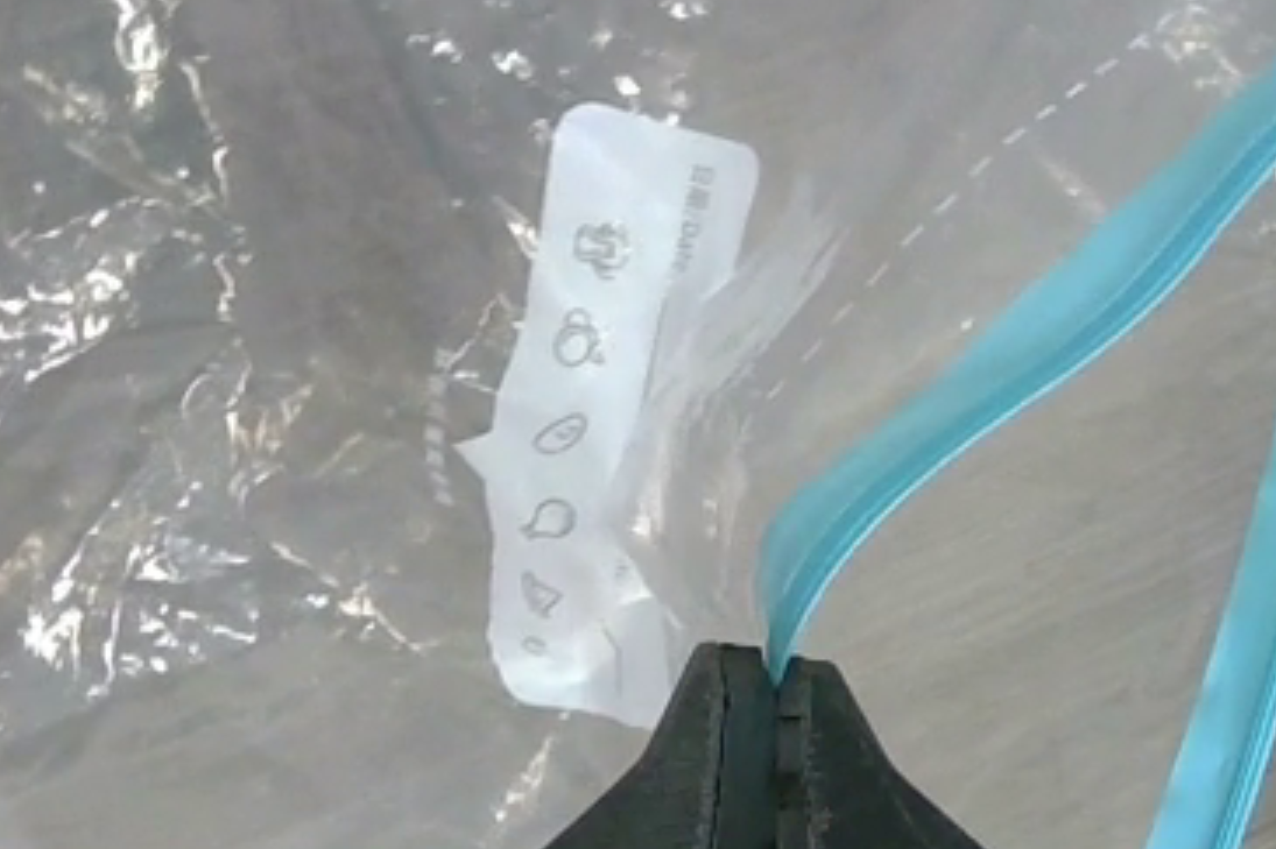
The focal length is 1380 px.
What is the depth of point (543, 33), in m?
0.273
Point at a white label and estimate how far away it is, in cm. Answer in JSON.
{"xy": [644, 207], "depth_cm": 29.0}
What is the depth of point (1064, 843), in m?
0.392
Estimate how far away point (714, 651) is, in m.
0.146
